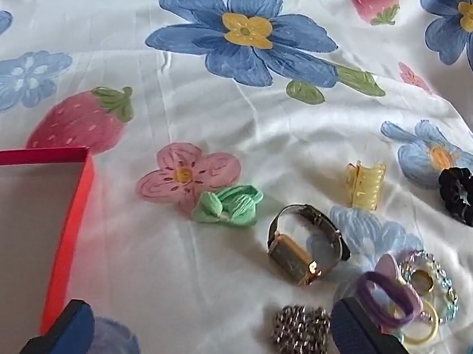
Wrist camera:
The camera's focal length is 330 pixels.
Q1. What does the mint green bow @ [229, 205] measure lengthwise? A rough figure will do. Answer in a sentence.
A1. I'd put the mint green bow @ [229, 205] at 4 centimeters.

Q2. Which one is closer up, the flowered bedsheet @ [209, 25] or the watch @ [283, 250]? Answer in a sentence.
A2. The watch sits closer.

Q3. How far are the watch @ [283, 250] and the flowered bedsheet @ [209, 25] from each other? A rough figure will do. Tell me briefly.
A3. Around 39 centimeters.

